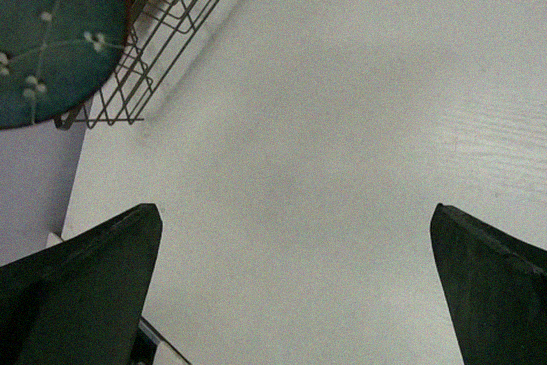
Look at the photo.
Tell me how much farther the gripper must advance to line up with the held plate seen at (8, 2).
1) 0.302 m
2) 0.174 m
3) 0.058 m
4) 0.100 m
2)
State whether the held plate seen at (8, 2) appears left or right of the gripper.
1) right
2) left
2)
